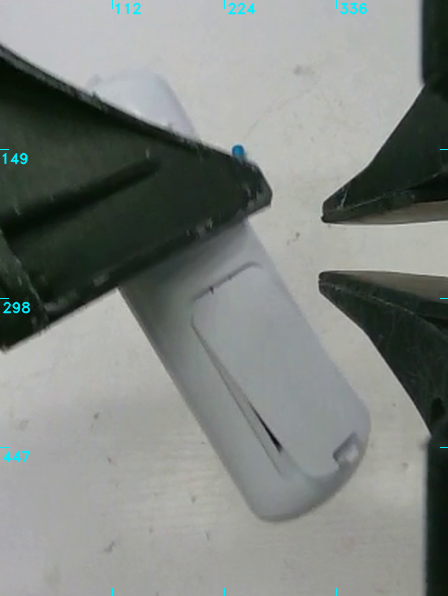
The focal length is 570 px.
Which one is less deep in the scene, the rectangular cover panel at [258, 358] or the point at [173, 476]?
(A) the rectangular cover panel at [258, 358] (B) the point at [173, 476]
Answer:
A
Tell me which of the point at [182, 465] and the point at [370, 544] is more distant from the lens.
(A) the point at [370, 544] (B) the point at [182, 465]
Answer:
B
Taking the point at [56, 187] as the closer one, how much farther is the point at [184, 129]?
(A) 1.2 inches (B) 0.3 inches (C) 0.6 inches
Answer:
A
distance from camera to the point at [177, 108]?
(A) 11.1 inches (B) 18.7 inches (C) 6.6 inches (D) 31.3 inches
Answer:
C
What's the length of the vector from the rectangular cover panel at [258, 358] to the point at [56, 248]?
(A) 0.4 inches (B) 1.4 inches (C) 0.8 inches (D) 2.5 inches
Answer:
D
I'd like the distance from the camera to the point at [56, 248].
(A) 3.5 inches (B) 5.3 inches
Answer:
B
